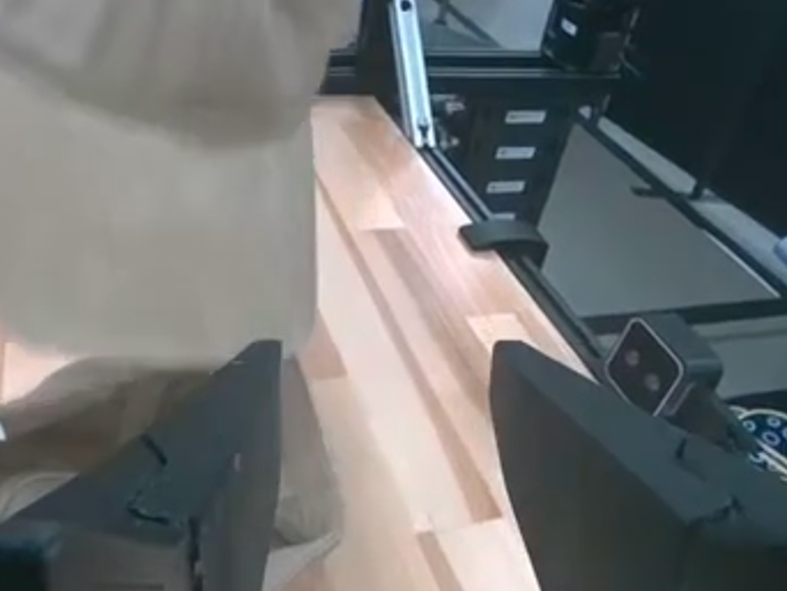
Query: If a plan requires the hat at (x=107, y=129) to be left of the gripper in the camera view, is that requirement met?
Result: yes
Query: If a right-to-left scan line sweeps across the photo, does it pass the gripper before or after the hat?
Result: before
